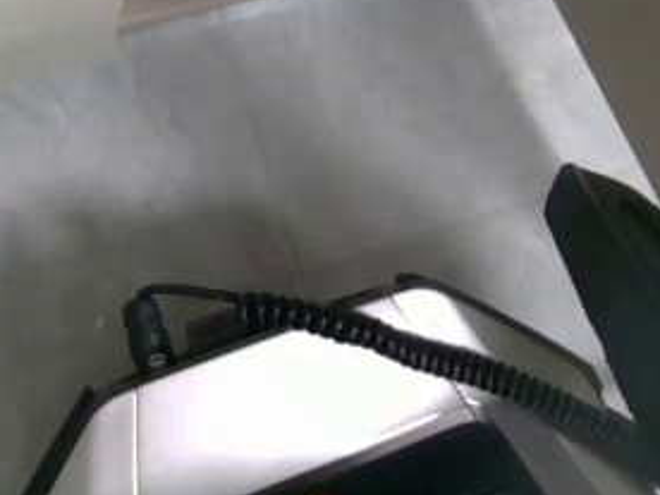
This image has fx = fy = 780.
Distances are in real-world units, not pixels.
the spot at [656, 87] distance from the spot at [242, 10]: 14.0 inches.
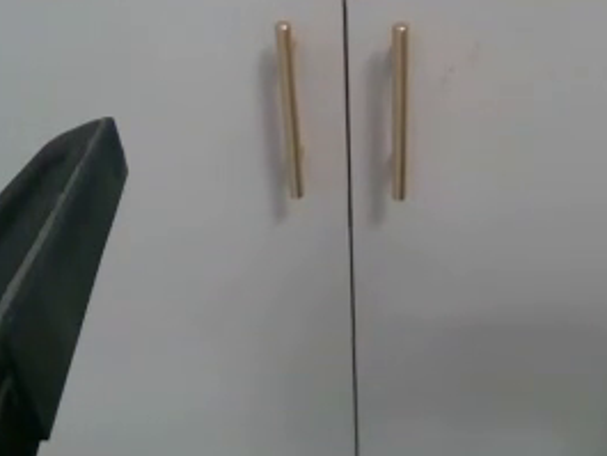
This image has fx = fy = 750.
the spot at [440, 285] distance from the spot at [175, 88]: 11.3 inches.
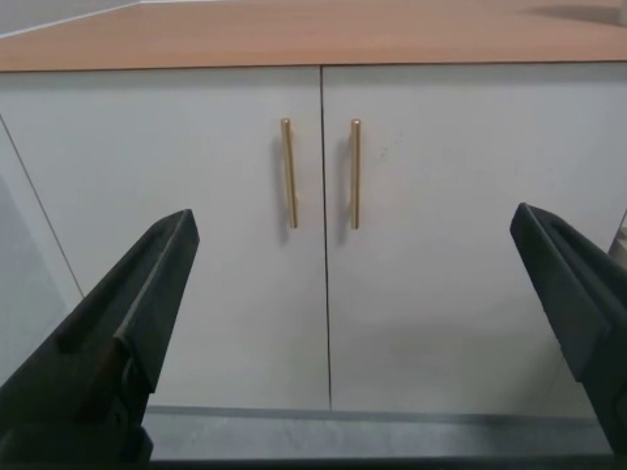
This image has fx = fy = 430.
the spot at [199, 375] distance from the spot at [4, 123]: 19.6 inches.
